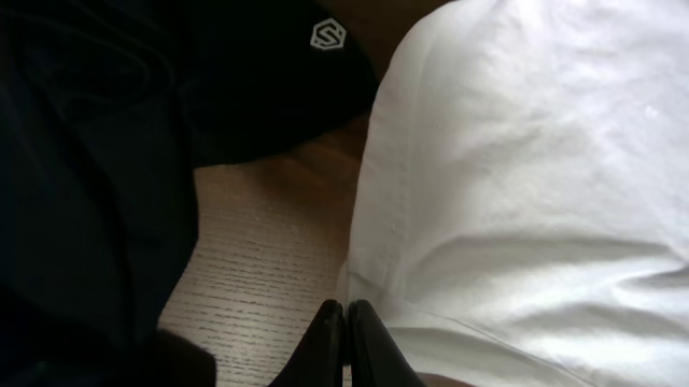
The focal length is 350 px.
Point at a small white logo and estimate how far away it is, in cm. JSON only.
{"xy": [328, 37], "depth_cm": 18.2}
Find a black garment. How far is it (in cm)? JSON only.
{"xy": [156, 87], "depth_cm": 15.9}
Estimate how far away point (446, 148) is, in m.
0.189
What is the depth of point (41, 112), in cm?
14.8
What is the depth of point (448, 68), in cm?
18.5
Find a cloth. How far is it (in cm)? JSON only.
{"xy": [518, 268], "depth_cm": 19.7}
